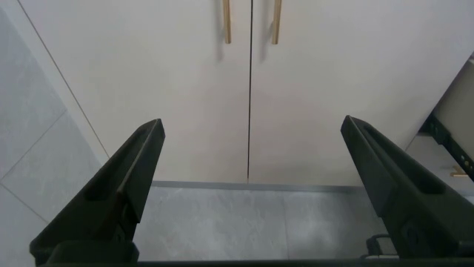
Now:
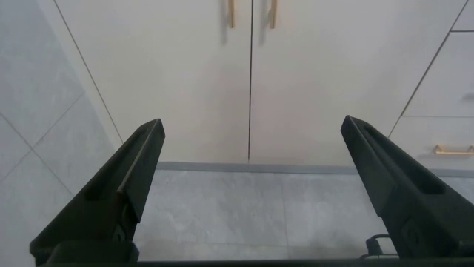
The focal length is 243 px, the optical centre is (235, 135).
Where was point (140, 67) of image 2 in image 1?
[126, 84]
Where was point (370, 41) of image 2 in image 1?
[386, 56]
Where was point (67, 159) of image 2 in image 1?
[45, 186]
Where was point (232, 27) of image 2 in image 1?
[228, 42]
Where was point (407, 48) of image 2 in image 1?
[428, 64]
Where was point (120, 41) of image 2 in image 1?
[102, 56]
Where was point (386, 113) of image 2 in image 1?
[399, 133]
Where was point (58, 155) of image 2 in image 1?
[33, 184]
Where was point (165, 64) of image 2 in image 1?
[154, 81]
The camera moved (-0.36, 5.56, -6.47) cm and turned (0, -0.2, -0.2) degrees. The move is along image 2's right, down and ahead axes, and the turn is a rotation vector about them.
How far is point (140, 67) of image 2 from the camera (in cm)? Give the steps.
Match in image 1: (126, 84)
Lens distortion: small
With the camera's turn undone = (126, 84) rotated by (0, 0.2, 0.2) degrees = (127, 84)
Disparity in y = 84 - 67 = 17 px
Pixels from centre = 84 - 135 = -51 px
Depth = (focal length * move down - pixels from centre * move ahead) / disparity = (243 * 5.56 - (-51) * (-6.47)) / 17 = (1351.08 - 329.97) / 17 = 1021.11 / 17 = 60.1 cm
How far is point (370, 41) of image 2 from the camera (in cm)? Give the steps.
Match in image 1: (386, 56)
Lens distortion: small
With the camera's turn undone = (386, 56) rotated by (0, 0.2, 0.2) degrees = (387, 56)
Disparity in x = 387 - 370 = 17 px
Pixels from centre = 387 - 235 = 152 px
Depth = (focal length * move right - pixels from centre * move ahead) / disparity = (243 * (-0.36) - 152 * (-6.47)) / 17 = (-87.48 - (-983.44)) / 17 = 895.96 / 17 = 52.7 cm
